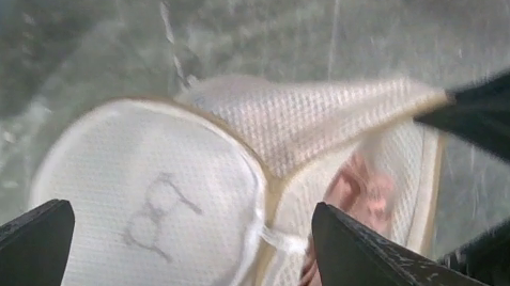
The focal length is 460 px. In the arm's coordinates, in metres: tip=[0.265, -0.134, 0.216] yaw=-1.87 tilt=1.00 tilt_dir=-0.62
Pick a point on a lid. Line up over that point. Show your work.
Lid: at (154, 206)
Spot straight below the gripper: (80, 187)
Error right in the picture ≈ 0.033 m
Error up in the picture ≈ -0.010 m
Picture right, in the arm's axes = (cos(yaw), sin(yaw)) = (cos(-1.87), sin(-1.87)) = (-0.295, -0.956)
Picture up, in the arm's axes = (-sin(yaw), cos(yaw)) = (0.956, -0.295)
Move = error right · picture right + error up · picture up = 0.033 · (-0.295, -0.956) + (-0.010) · (0.956, -0.295) = (-0.019, -0.029) m
Target = tip + move = (0.265, -0.134) + (-0.019, -0.029) = (0.246, -0.163) m
Length of the move = √((-0.019)² + (-0.029)²) = 0.035 m
Already lined up (within 0.02 m)? 0.035 ≥ 0.02, so no
